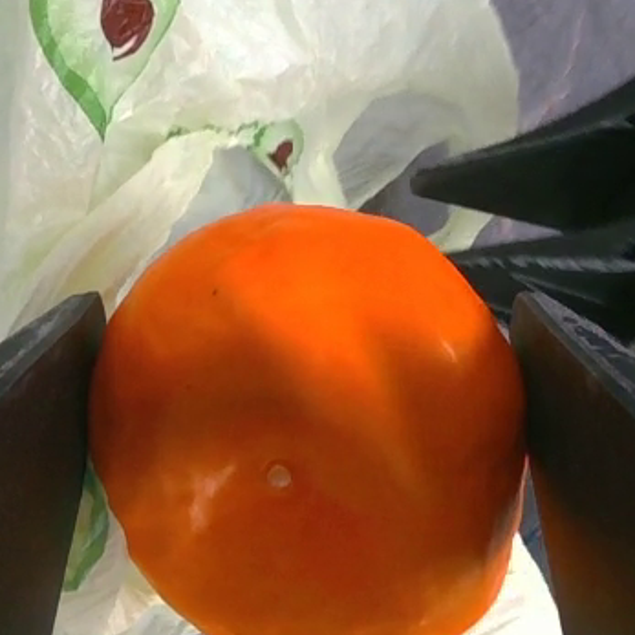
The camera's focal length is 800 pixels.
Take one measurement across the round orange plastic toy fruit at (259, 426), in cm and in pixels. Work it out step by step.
Physical size ≈ 6.7 cm
Edges: (90, 426), (522, 426)
Size in pixels = 522 - 90 = 432 px
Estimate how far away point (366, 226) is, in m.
0.129
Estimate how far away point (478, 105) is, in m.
0.304
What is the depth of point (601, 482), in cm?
10.1
